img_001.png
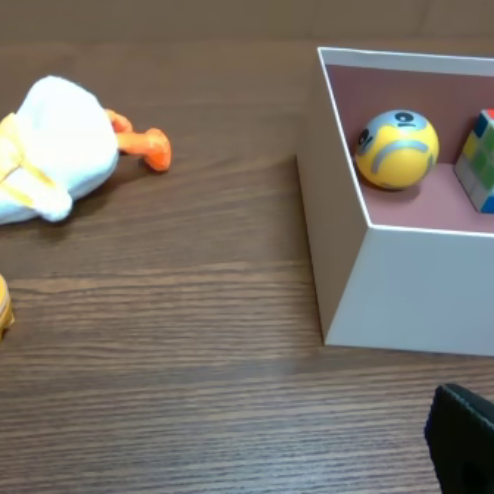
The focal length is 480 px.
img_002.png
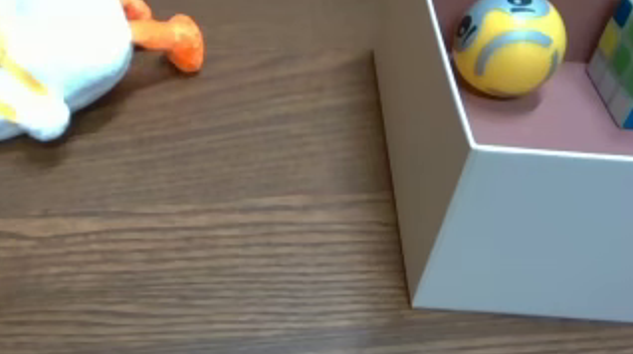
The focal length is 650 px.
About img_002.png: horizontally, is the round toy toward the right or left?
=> Right
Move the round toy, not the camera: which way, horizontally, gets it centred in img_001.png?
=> Left
